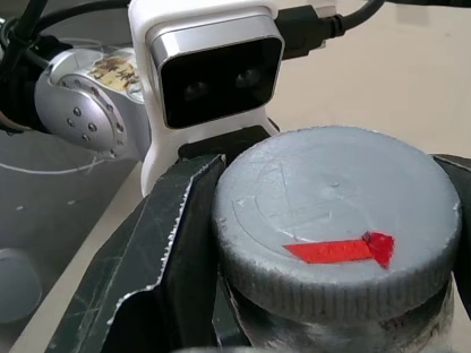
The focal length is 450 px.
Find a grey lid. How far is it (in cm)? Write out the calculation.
Pixel: (333, 197)
Edge pixels: (216, 229), (459, 219)
Apparent size = √((459 − 216)² + (229 − 219)²) = 243 px
Physical size ≈ 4.3 cm
Distance from the camera = focal length × physical size ÷ apparent size = 450 × 4.3 ÷ 243 = 8.0 cm
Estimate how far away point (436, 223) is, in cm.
7.7
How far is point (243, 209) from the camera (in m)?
0.08
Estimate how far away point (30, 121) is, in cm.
28.5
